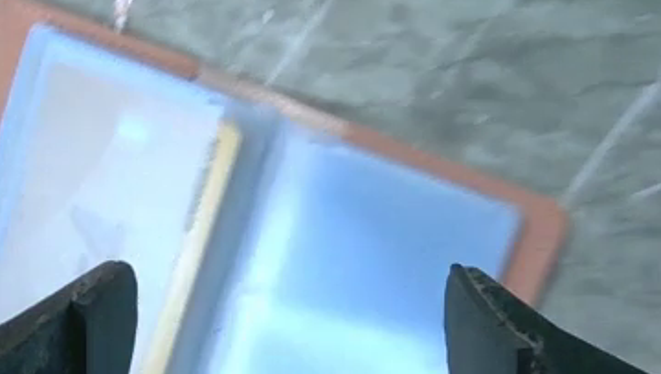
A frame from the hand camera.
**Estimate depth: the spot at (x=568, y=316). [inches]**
approx. 7.9in

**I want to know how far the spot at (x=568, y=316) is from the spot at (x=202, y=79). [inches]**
approx. 4.4in

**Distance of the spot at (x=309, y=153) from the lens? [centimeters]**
approx. 20.2cm

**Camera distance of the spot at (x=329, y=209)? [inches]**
approx. 8.0in

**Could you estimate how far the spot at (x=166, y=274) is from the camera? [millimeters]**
approx. 213mm

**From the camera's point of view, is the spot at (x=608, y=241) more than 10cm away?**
yes

